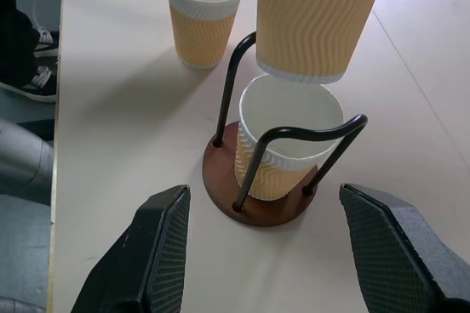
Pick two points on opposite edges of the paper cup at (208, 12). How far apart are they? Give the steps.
Real size ≈ 6.0 cm
Edge pixels: (170, 12), (236, 12)
Size in the image = 236 - 170 = 66 px
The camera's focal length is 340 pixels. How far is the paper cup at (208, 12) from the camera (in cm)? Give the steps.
Depth = focal length * real size / size in the image = 340 * 6.0 / 66 = 30.9 cm
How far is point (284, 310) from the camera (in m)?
0.258
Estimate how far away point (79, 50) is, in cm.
35.1
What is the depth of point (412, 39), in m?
0.443
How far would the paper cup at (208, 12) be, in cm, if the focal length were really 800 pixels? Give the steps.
Depth = focal length * real size / size in the image = 800 * 6.0 / 66 = 72.7 cm
